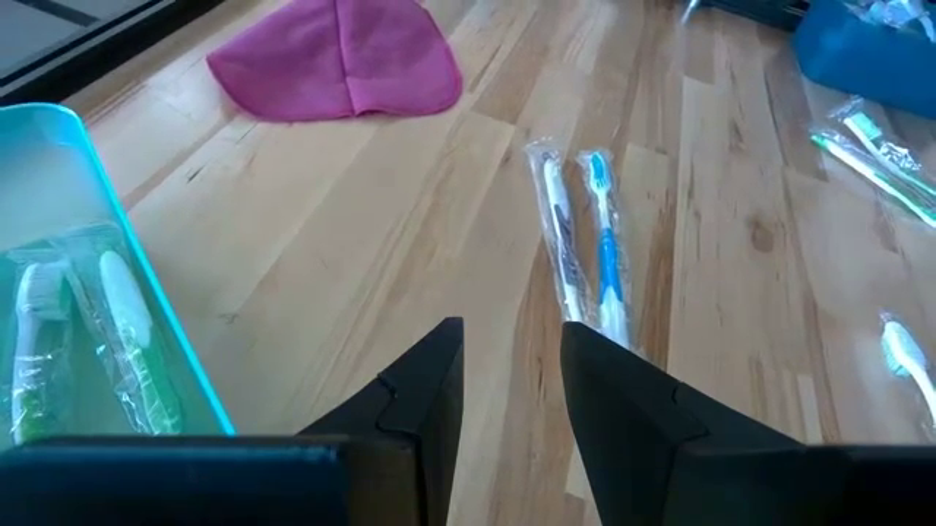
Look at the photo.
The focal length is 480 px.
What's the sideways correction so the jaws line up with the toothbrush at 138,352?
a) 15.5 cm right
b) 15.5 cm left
b
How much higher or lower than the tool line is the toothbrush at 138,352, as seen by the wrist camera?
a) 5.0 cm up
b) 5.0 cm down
b
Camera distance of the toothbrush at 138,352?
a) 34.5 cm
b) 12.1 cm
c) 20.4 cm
c
